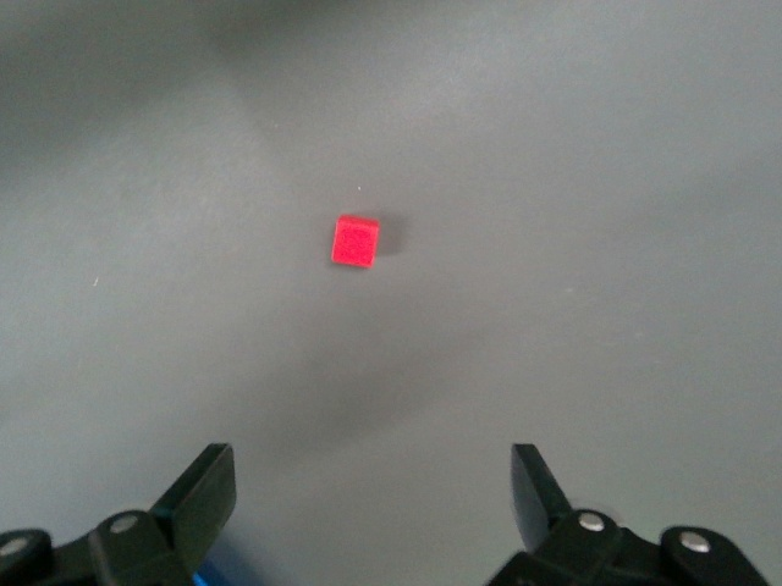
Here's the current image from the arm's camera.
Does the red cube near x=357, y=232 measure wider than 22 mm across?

yes

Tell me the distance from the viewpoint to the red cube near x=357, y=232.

roughly 0.402 m

